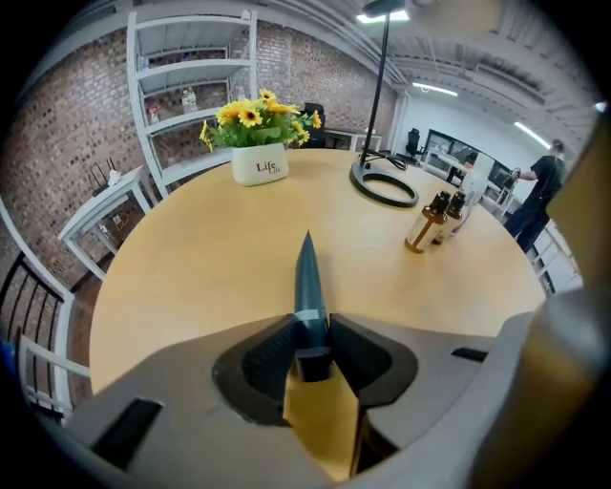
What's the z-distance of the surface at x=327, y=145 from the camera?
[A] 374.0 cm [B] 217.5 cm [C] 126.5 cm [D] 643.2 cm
B

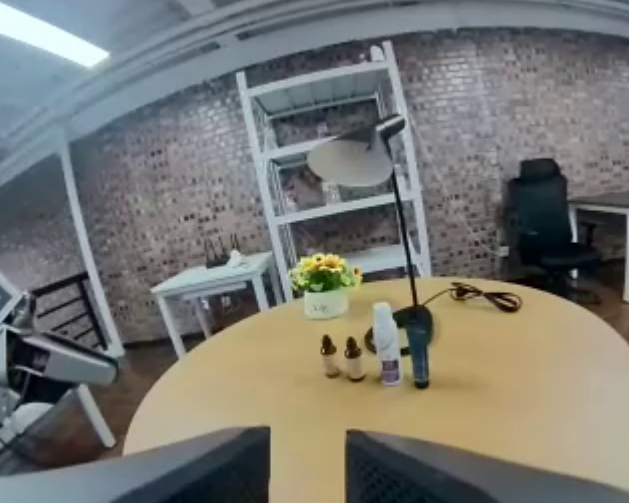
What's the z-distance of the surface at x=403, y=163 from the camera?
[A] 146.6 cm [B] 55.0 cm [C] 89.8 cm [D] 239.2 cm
D

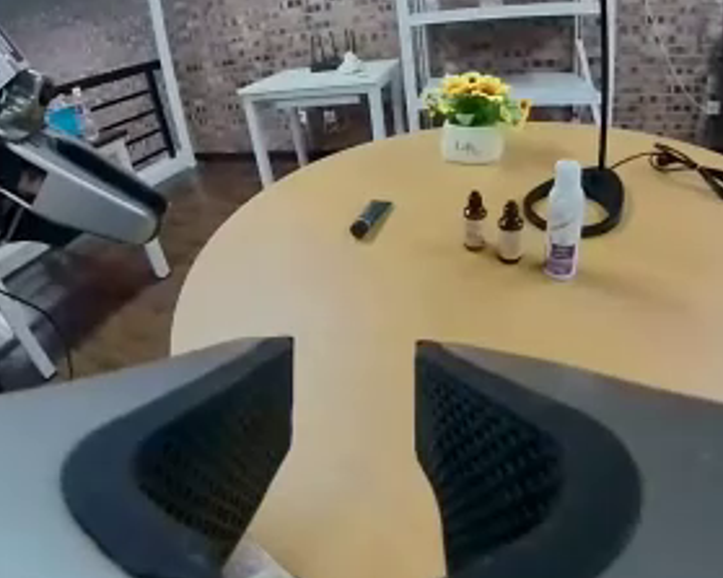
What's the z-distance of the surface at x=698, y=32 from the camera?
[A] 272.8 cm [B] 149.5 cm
B

